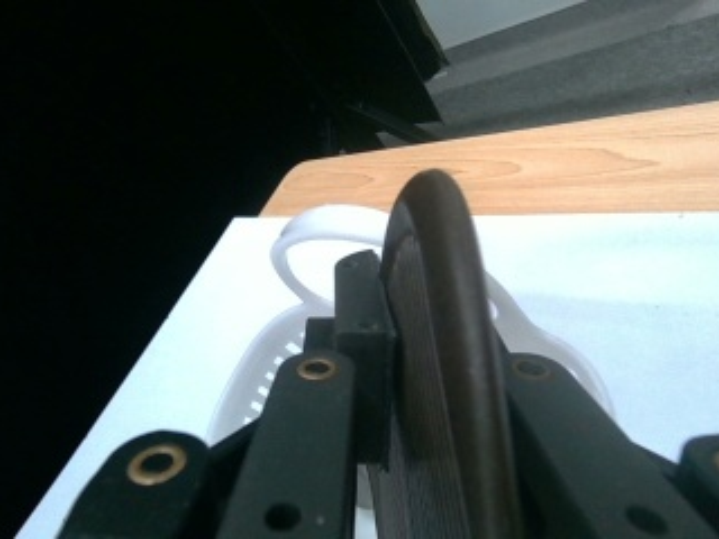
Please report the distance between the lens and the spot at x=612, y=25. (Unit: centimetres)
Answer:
approx. 140.3 centimetres
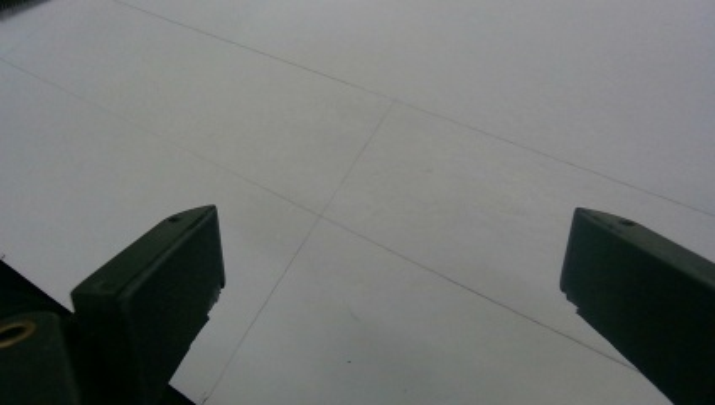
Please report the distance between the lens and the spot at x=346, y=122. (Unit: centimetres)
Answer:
approx. 23.5 centimetres
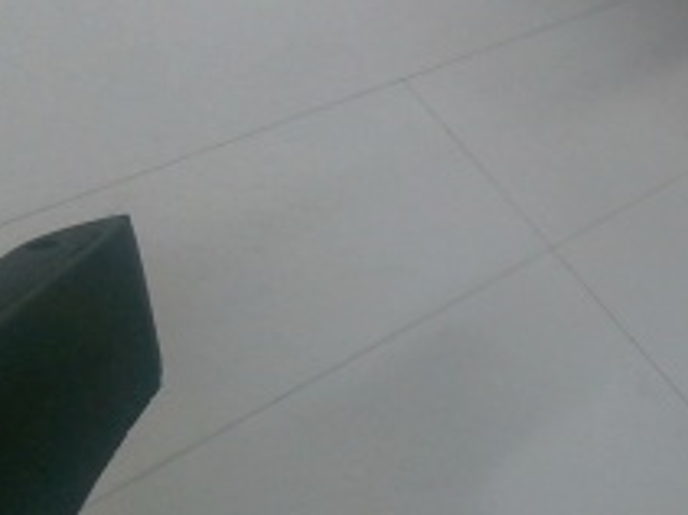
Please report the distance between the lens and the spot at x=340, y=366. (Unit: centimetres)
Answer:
approx. 21.1 centimetres
